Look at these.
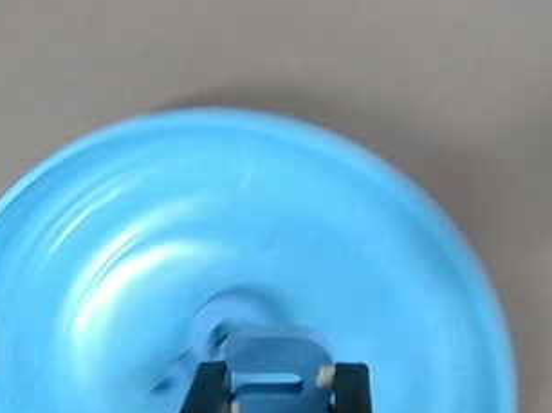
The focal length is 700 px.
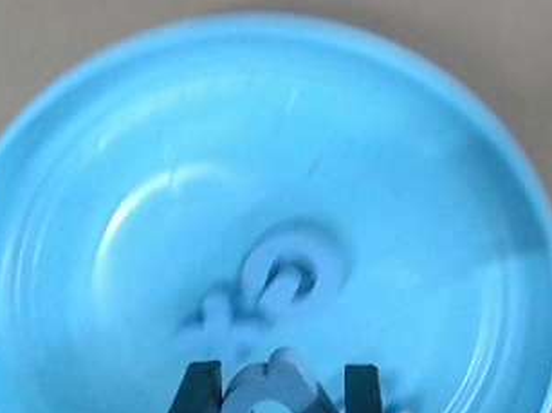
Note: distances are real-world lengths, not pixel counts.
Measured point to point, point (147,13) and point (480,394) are 17.0 cm apart.
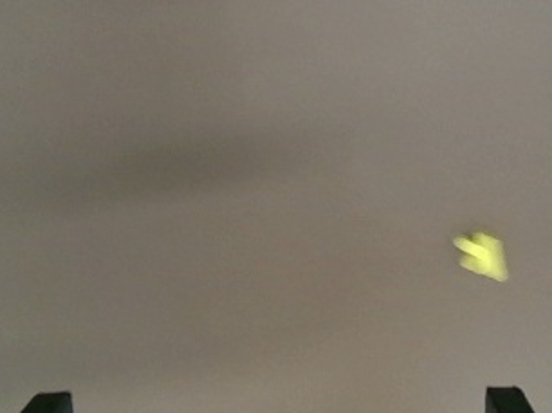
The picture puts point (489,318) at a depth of 49.2 cm.
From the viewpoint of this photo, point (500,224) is 45.9 cm away.
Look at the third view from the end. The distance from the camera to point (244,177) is 24.2 cm.
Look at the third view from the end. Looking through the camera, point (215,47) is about 24.5 cm away.
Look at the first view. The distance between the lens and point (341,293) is 24.9 cm.
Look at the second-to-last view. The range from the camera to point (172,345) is 24.7 cm.
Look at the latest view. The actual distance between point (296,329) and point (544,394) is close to 19.7 cm.
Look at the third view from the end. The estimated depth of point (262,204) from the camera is 24.5 cm.
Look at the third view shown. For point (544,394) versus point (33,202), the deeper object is point (544,394).
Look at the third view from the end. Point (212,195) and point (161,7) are 6.8 cm apart.
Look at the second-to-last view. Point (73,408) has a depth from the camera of 24.7 cm.
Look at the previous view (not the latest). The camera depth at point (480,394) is 24.0 cm.
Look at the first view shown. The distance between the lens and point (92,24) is 24.9 cm.
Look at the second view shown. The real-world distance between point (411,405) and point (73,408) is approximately 11.6 cm.
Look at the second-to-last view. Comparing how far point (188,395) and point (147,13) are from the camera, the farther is point (147,13).
